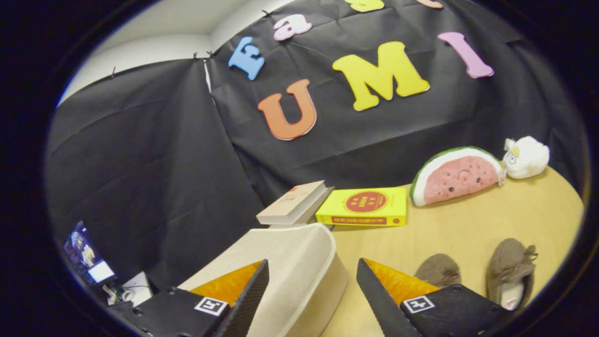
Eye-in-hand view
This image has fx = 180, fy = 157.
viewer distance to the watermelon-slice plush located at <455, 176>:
0.364 m
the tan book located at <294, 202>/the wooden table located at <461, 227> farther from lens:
the tan book
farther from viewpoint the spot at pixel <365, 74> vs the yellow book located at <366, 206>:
the spot at pixel <365, 74>
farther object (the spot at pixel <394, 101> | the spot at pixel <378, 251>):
the spot at pixel <394, 101>
